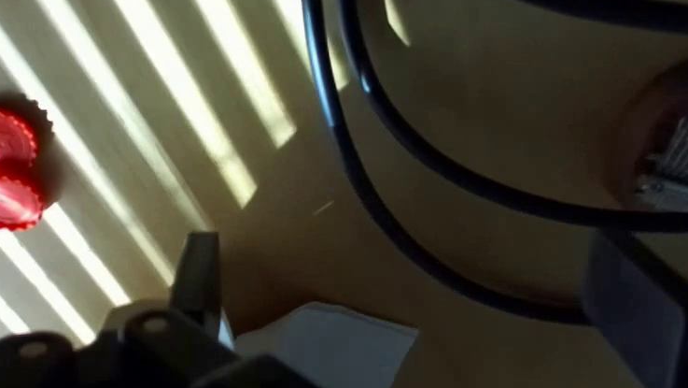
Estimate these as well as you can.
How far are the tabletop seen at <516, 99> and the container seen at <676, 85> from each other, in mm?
58
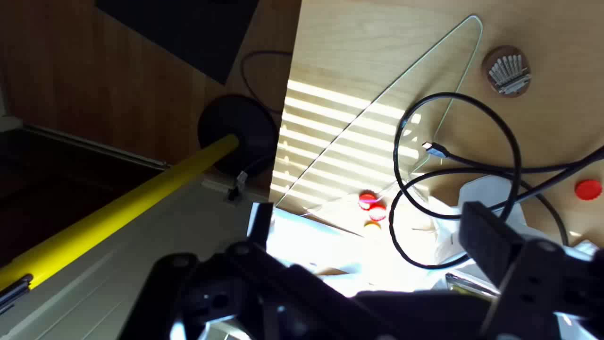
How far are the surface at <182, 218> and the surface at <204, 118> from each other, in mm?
412
